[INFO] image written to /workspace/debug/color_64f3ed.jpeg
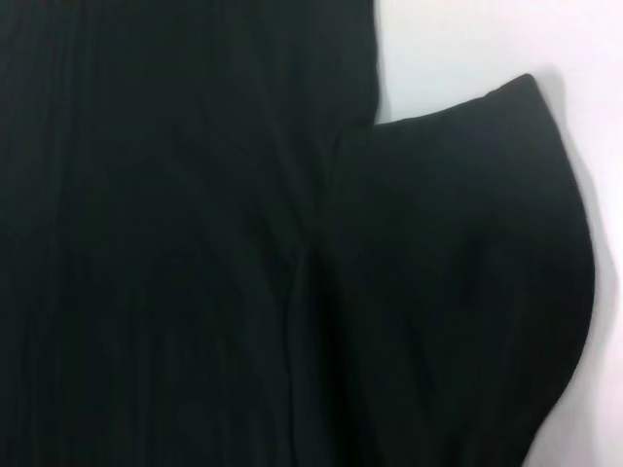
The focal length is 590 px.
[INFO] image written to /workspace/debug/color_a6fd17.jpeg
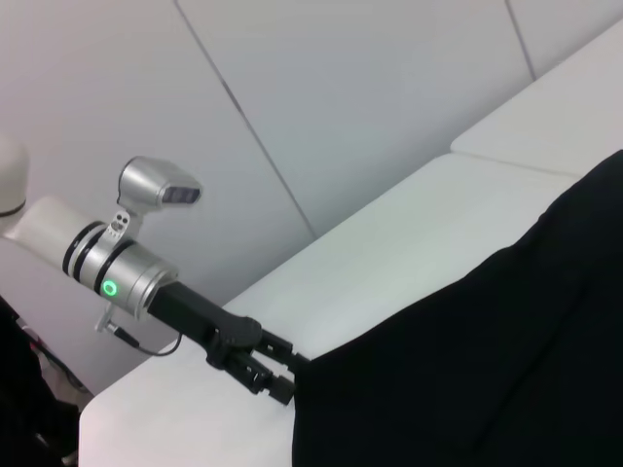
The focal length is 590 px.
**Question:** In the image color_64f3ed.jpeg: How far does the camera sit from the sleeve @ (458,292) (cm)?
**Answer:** 23.3

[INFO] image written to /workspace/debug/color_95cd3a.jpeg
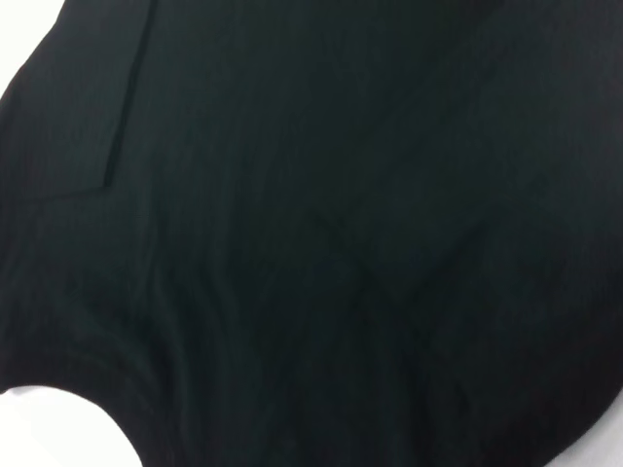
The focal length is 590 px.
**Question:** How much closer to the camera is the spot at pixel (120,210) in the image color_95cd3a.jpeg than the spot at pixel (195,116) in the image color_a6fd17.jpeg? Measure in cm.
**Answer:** 38.0

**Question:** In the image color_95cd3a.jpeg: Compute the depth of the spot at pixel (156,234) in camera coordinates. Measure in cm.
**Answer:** 34.8

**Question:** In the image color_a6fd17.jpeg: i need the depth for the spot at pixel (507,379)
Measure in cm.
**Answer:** 43.6

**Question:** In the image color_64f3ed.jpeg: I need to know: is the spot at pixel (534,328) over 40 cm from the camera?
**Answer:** no

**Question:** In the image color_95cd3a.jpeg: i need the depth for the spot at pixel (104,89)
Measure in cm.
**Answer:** 42.6

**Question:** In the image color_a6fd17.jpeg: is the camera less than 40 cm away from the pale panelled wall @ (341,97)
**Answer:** no

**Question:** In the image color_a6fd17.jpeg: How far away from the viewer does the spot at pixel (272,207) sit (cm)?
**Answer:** 82.8

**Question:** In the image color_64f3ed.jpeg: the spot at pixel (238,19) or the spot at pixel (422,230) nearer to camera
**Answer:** spot at pixel (422,230)

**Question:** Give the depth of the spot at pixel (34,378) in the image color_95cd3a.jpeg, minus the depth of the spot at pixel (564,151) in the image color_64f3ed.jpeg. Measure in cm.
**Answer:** 13.5

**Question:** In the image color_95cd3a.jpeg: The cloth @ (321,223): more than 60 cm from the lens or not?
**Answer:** no

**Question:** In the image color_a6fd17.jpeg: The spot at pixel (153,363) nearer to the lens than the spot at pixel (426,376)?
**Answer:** no

